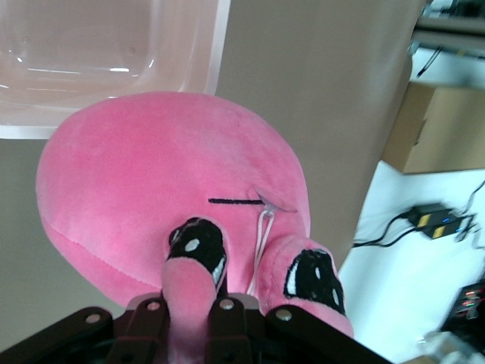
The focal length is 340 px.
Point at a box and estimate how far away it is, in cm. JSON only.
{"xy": [446, 128], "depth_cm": 62.4}
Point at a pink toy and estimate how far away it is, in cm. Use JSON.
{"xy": [168, 191], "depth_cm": 17.6}
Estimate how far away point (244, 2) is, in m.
0.447
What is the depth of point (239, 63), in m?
0.478
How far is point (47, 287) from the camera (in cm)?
50.6
